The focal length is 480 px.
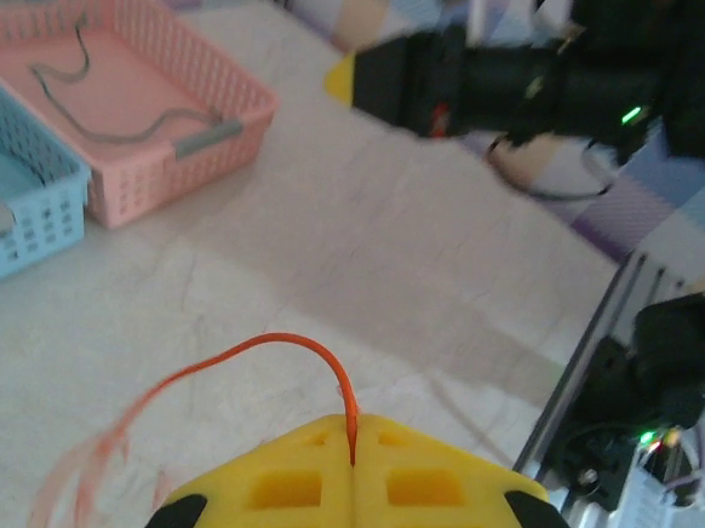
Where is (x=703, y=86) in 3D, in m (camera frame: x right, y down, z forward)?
(0.181, -0.092, 0.244)

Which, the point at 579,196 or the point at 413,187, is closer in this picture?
the point at 413,187

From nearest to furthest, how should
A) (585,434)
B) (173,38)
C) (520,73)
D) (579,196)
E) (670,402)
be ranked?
1. (520,73)
2. (670,402)
3. (585,434)
4. (173,38)
5. (579,196)

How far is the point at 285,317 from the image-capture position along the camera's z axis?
0.430 metres

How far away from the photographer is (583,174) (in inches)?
27.36

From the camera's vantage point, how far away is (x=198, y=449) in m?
0.340

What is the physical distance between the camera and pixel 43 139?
37.1 centimetres

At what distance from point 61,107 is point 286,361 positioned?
0.361m

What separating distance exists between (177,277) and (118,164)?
0.356 ft

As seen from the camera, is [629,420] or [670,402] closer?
[670,402]

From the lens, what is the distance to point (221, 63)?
1.685 ft

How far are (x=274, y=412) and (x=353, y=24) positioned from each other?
2.262 feet

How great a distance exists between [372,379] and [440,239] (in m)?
0.214

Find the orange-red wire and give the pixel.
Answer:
[278,339]

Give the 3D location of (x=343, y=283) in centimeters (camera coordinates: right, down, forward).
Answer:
(-0.9, 2.0, 47.6)

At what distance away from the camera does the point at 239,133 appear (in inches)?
17.98

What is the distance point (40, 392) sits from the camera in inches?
12.91

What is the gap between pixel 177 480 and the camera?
324mm
